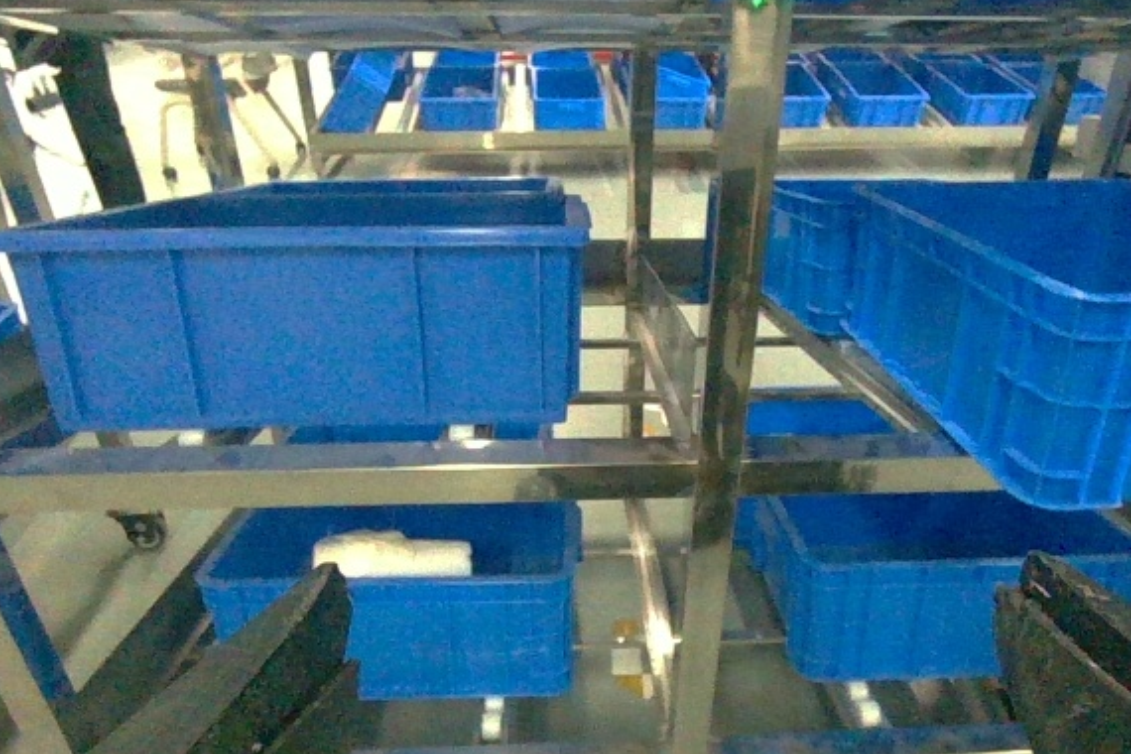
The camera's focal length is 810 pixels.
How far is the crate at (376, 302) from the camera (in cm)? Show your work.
Real size ~ 43.9 cm
Endpoints: (28, 309), (577, 299)
Size in pixels = sqrt((577 - 28)**2 + (309 - 299)**2) = 549 px
Depth = focal length * real size / size in pixels = 810 * 43.9 / 549 = 64.8 cm
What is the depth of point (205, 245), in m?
0.615
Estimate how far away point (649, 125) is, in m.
1.183
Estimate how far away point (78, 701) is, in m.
0.828
